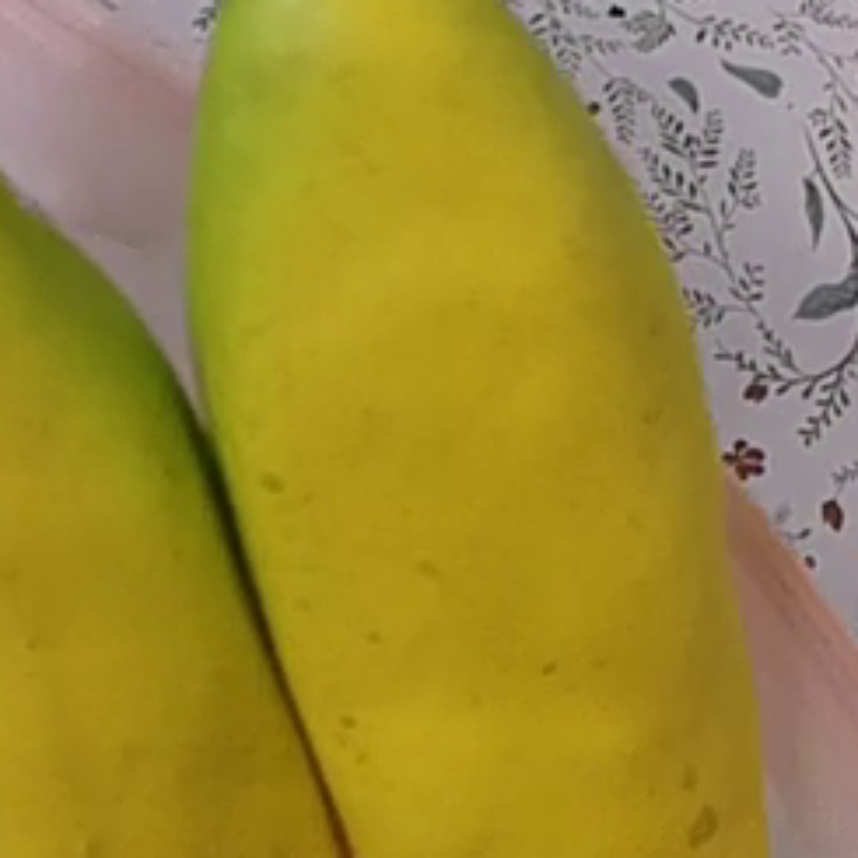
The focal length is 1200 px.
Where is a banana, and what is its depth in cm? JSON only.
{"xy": [453, 397], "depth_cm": 6.8}
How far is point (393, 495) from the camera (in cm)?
7.0
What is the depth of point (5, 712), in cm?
6.9
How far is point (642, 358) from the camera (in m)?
0.07
